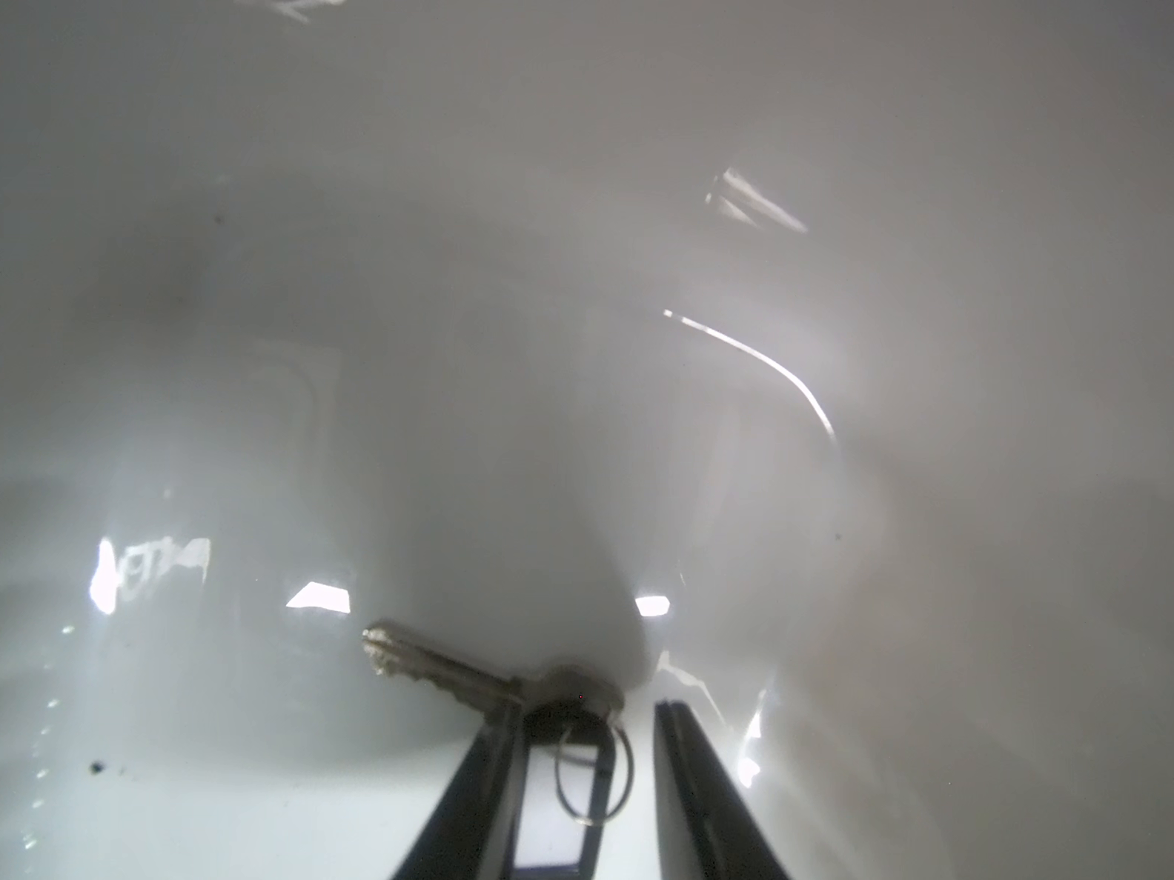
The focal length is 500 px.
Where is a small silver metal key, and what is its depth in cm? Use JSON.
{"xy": [400, 652], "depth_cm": 9.4}
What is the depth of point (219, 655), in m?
0.09
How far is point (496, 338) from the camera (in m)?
0.09
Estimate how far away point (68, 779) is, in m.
0.09
